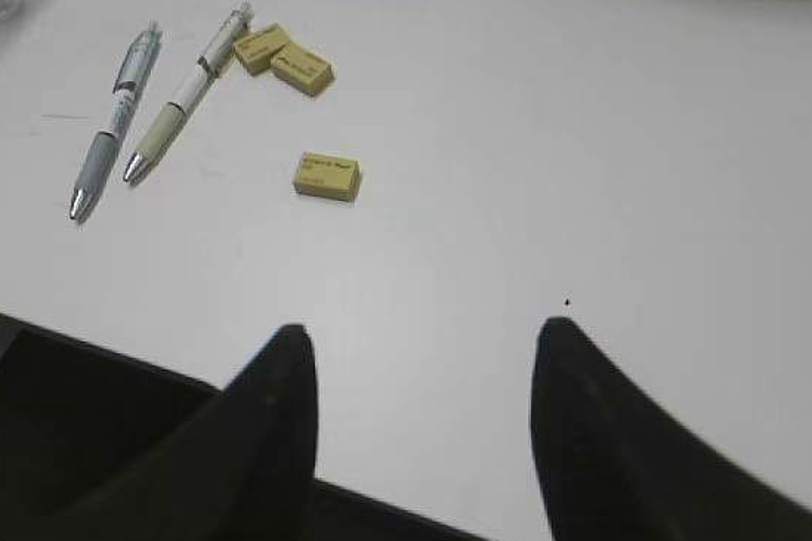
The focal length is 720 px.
Under 22cm from my fingertips to the blue-grey click pen @ (141, 56)?

nope

How much space is there between your fingertips and the eraser @ (332, 178) (cm)?

Distance is 26.3cm.

